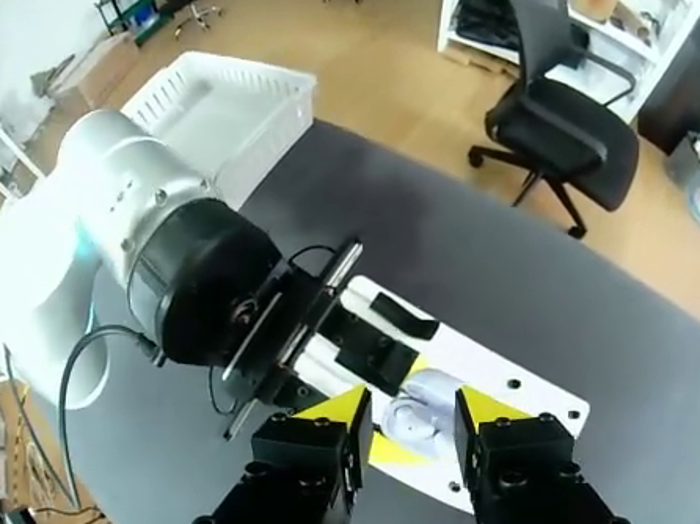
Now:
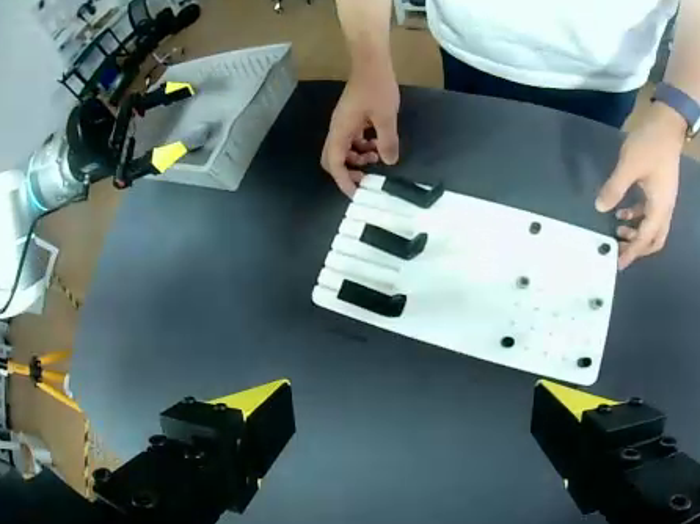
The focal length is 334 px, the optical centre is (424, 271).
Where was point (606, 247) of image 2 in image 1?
[576, 413]
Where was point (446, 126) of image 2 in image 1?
[458, 235]
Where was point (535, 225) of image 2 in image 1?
[515, 381]
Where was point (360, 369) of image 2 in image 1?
hidden
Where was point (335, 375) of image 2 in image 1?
hidden
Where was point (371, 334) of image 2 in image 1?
hidden
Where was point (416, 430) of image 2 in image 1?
out of view
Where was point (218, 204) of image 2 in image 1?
hidden
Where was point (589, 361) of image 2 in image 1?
hidden
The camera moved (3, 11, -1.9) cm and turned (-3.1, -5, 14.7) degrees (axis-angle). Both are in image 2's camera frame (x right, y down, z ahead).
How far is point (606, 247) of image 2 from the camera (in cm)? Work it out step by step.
Same point in image 1: (576, 413)
Lens distortion: too large to triangulate
Estimated depth ≈ 31.2 cm
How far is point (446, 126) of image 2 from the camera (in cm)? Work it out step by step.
Same point in image 1: (458, 235)
Lens distortion: too large to triangulate
Estimated depth ≈ 39.4 cm
